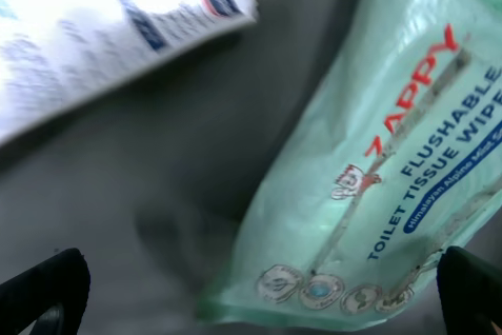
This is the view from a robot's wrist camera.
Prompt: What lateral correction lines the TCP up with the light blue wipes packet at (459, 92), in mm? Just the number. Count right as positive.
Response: 49

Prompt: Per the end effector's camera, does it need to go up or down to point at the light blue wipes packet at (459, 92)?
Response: up

